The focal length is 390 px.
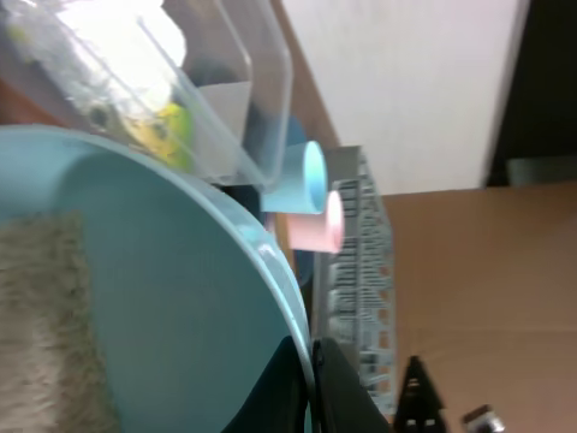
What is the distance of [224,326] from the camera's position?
131mm

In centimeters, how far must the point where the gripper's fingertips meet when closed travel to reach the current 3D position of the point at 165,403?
7.3

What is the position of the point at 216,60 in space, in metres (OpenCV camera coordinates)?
(-0.058, -0.128, 0.322)

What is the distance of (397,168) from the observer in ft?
3.451

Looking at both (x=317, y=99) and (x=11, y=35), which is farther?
(x=317, y=99)

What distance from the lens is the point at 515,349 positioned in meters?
0.966

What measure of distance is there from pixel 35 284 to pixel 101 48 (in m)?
0.119

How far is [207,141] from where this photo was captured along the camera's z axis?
0.219m

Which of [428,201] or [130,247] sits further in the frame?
[428,201]

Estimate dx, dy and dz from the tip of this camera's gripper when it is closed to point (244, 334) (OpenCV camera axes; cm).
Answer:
(-1.7, 0.4, 3.2)

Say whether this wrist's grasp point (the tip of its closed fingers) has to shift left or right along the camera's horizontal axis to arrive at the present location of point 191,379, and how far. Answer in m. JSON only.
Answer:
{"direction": "left", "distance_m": 0.037}

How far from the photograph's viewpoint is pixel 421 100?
2.575 ft

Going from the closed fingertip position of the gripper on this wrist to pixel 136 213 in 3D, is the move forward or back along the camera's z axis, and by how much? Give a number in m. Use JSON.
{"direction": "forward", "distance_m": 0.031}

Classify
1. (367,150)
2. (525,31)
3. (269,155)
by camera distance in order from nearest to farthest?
(269,155)
(525,31)
(367,150)

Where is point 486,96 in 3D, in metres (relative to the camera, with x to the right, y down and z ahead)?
(0.397, -0.240, 0.763)

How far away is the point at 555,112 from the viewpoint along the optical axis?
87.9cm

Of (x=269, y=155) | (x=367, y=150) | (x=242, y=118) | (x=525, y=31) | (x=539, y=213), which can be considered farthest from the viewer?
(x=539, y=213)

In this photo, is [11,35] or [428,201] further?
[428,201]

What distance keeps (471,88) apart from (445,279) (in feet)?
1.807

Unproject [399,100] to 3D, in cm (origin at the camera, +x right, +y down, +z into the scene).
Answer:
(22.8, -23.8, 79.0)

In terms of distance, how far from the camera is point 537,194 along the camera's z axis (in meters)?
1.062

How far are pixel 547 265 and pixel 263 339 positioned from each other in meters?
1.124

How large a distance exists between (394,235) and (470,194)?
25.2 centimetres

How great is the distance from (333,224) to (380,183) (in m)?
0.669

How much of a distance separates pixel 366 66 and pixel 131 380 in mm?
690

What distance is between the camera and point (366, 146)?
3.134ft

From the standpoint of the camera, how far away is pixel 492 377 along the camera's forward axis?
0.964m
